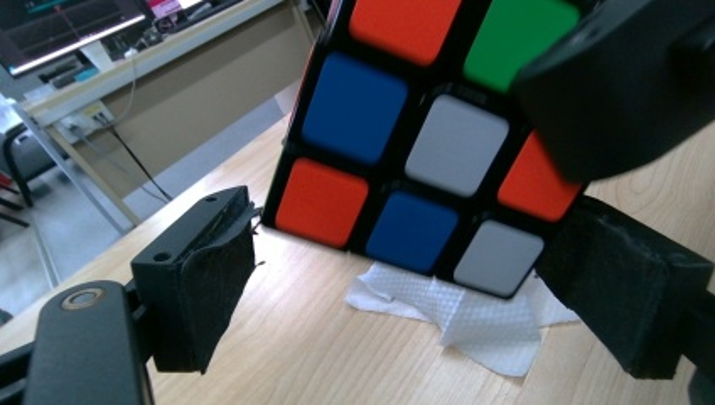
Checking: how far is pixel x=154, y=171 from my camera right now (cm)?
146.6 cm
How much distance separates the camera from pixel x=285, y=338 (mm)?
253 mm
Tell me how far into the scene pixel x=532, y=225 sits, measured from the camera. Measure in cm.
6.2 cm
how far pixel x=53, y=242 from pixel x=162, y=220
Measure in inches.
90.2 in
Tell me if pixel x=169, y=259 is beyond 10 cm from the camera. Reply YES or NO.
NO
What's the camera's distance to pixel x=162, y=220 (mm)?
453 mm
